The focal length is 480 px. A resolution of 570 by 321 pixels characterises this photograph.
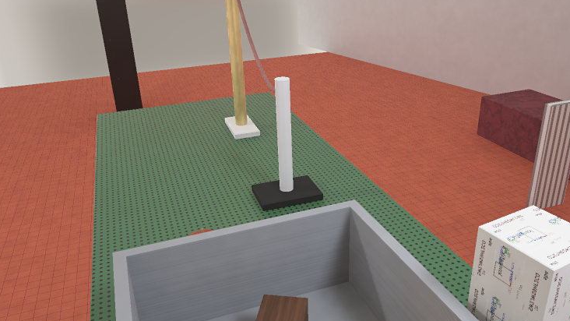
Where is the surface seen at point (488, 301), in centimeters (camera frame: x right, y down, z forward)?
(18.2, 12.6, 43.3)

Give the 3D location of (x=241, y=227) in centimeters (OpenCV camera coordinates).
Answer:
(-5.2, 8.0, 57.8)

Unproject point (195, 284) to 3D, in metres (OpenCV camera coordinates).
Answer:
(-0.106, 0.148, 0.579)

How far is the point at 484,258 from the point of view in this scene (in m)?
0.426

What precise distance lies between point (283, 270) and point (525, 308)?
297 millimetres

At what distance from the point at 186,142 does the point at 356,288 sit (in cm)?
64.4

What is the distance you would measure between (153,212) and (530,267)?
0.641 m

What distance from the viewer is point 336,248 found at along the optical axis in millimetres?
632

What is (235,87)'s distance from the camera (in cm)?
116.5

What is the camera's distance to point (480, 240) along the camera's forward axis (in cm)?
42.5

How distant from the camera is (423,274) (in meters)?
0.485

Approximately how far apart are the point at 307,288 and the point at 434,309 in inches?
8.34

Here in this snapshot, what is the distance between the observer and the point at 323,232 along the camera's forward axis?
615mm

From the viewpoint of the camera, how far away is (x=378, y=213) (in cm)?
82.8

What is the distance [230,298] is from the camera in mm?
605

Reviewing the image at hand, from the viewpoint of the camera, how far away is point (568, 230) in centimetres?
41.2
